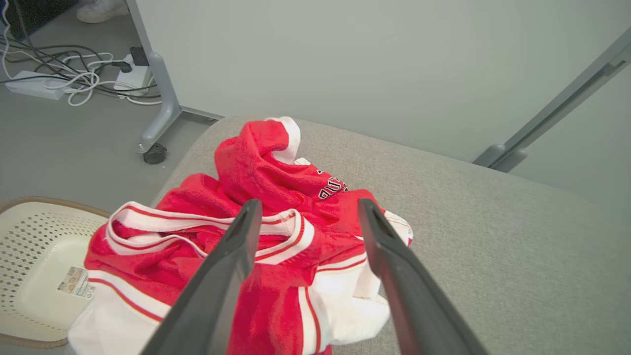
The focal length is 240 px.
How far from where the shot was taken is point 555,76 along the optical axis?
454mm

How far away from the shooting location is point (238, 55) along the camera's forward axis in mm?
555

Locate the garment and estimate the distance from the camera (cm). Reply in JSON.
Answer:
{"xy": [276, 231], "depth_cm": 17.9}

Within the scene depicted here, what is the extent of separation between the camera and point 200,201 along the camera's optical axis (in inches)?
7.72

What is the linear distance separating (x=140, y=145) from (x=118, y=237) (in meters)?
0.565

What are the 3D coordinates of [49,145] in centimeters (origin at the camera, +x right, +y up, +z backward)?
(-73.6, 7.5, -64.4)

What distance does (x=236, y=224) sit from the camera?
88 mm

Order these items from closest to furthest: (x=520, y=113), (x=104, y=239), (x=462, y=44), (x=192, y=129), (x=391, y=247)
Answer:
(x=391, y=247), (x=104, y=239), (x=462, y=44), (x=520, y=113), (x=192, y=129)

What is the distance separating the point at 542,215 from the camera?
341 millimetres

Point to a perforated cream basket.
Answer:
(34, 276)

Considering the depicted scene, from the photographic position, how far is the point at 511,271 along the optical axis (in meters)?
0.268

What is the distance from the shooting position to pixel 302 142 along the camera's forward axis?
351 mm

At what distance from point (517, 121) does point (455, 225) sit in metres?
0.439

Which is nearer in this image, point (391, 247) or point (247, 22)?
point (391, 247)

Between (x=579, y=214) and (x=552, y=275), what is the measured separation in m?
0.178

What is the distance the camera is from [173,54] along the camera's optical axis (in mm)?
586

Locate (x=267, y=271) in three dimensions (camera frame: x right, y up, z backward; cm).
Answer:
(-3.2, -7.1, -17.2)

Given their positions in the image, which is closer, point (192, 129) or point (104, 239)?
point (104, 239)

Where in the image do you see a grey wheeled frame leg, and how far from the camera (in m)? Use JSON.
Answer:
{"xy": [169, 108], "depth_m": 0.679}

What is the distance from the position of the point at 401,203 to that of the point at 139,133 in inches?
30.01

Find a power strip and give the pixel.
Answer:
(41, 86)
